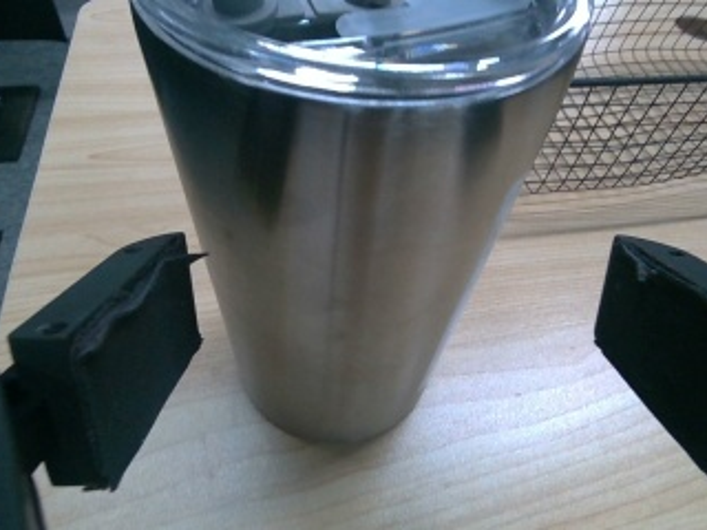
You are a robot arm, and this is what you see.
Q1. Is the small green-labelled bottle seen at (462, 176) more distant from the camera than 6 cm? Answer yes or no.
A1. I don't see a small green-labelled bottle.

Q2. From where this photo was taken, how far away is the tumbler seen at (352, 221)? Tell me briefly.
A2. Approximately 8.8 cm.

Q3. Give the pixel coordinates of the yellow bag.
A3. I'd need a view that shows the yellow bag, and this one doesn't.

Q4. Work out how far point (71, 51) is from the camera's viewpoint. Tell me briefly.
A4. Somewhere near 35.2 cm.

